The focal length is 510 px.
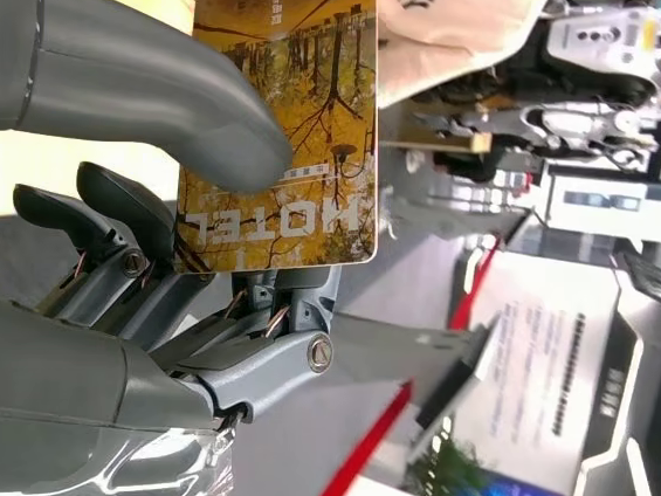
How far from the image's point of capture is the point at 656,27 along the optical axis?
5.671 ft

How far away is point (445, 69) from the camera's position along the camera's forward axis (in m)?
0.969

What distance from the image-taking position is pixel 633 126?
5.773 ft

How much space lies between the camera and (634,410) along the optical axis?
546.5cm

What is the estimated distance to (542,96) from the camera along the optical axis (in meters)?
1.920

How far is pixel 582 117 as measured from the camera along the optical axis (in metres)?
1.796

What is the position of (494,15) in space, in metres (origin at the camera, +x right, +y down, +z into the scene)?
(0.276, -0.397, 0.884)

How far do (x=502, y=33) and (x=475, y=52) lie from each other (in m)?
0.054

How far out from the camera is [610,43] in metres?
1.759

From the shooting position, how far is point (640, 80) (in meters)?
1.761

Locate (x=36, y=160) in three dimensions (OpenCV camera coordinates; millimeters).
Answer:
(-230, -68, 373)

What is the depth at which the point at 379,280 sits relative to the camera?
3917 mm

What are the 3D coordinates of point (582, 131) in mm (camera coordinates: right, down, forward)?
(854, -400, 1808)
